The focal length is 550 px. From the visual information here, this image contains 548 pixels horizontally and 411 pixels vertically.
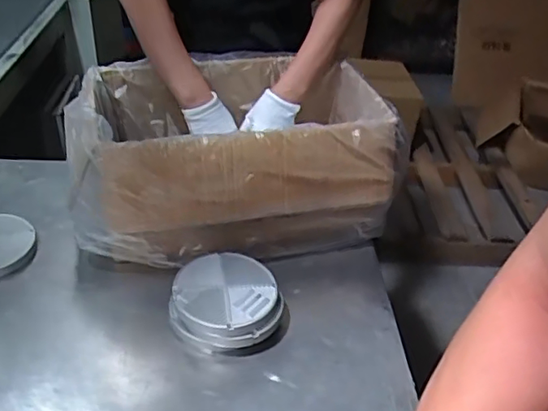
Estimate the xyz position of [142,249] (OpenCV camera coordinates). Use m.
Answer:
(-0.188, 0.063, 0.784)

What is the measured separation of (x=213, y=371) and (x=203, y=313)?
0.08 metres

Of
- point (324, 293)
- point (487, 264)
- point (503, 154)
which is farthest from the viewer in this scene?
point (503, 154)

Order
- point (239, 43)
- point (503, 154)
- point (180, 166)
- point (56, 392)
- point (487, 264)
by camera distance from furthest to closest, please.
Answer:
point (503, 154) → point (487, 264) → point (239, 43) → point (180, 166) → point (56, 392)

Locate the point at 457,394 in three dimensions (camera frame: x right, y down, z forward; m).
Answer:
(0.128, 0.132, 0.394)

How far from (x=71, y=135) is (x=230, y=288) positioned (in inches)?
12.31

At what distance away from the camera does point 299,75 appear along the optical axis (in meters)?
0.92

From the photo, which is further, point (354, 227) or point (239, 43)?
point (239, 43)

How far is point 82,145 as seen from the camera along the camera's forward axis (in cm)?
71.4

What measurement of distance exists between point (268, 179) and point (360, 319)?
0.780 feet

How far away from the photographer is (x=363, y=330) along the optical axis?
76.9 cm

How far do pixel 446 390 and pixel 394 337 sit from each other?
0.37m

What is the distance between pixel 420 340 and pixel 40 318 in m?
1.27

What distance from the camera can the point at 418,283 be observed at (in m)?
1.75

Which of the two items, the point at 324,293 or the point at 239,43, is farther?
the point at 239,43

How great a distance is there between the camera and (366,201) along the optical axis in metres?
0.83

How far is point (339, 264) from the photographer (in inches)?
34.67

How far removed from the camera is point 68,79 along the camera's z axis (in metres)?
1.43

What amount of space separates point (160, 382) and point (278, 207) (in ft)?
0.94

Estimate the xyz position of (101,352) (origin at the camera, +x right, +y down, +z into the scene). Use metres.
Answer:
(-0.224, 0.192, 0.709)

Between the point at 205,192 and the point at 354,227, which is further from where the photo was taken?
the point at 354,227

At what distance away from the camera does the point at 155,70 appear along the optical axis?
2.867 feet

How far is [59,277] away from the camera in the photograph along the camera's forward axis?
792 mm
